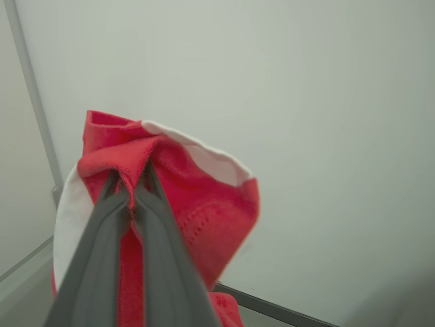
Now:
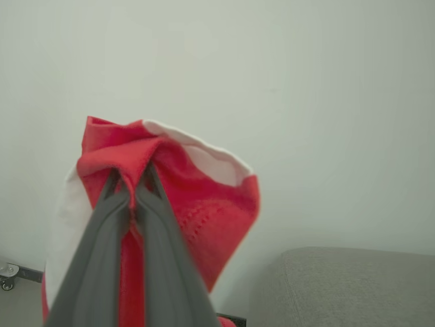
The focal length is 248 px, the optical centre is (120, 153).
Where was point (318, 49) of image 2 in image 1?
out of view
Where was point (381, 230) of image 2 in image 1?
out of view
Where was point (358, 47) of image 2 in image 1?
out of view
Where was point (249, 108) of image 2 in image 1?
out of view
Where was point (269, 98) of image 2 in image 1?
out of view
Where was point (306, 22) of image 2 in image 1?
out of view
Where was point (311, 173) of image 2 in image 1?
out of view
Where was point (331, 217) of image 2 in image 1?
out of view
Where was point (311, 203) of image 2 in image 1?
out of view
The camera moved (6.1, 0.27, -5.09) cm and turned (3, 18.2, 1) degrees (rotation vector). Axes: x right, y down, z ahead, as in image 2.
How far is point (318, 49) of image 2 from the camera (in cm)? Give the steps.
Match in image 1: out of view, so can't triangulate
Depth by eye: about 37.3 cm
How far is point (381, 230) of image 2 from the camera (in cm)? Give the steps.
Match in image 1: out of view, so can't triangulate
Depth by eye: about 42.1 cm
